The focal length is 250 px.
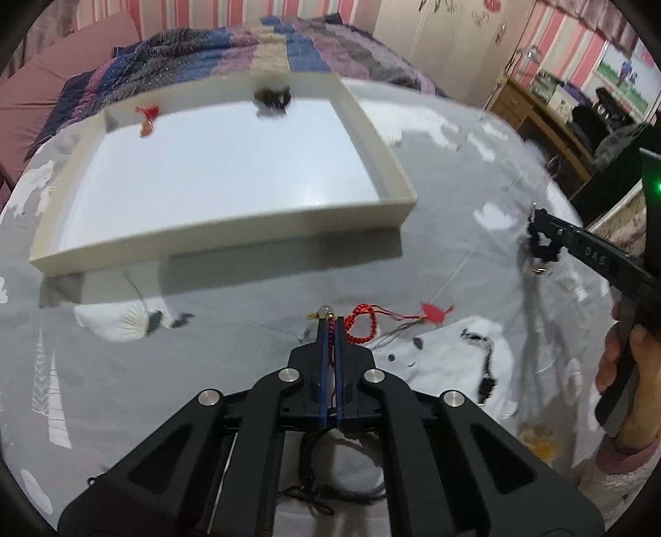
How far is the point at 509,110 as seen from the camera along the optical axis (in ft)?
4.854

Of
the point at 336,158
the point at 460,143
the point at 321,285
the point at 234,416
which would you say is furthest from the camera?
the point at 460,143

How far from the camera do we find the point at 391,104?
0.305m

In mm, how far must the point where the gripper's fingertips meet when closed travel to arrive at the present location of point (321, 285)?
39

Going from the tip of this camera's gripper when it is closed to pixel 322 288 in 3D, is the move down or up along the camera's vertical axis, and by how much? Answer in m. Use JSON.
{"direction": "up", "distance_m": 0.019}

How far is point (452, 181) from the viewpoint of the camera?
24.4cm

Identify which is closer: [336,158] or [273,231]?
[273,231]

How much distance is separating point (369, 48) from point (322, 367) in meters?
1.699

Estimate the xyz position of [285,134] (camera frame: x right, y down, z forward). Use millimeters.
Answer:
(-44, -129, 229)

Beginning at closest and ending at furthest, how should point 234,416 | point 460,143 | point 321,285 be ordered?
1. point 234,416
2. point 321,285
3. point 460,143

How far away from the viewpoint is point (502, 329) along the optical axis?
0.172 meters

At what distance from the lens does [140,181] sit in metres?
0.176

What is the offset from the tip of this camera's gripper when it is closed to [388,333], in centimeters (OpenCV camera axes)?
(3.7, 1.0, 2.6)

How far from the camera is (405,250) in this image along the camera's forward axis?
18.9cm

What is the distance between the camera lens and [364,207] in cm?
15.9

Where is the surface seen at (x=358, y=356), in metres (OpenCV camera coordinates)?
(0.011, 0.035, 0.092)

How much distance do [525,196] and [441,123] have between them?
0.161m

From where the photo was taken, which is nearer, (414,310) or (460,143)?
(414,310)

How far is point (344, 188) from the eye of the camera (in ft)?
0.675

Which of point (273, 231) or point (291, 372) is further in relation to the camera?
point (273, 231)

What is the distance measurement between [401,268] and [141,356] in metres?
0.188

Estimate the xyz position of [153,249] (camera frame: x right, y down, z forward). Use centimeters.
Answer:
(-11.4, -0.9, 13.7)

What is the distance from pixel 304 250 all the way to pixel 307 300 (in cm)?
3.6

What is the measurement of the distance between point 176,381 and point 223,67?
1.136 meters

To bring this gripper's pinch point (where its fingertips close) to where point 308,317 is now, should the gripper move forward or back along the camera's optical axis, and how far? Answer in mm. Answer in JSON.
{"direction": "forward", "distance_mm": 22}

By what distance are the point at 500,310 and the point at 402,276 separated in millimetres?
99

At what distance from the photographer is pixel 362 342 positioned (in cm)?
15.1
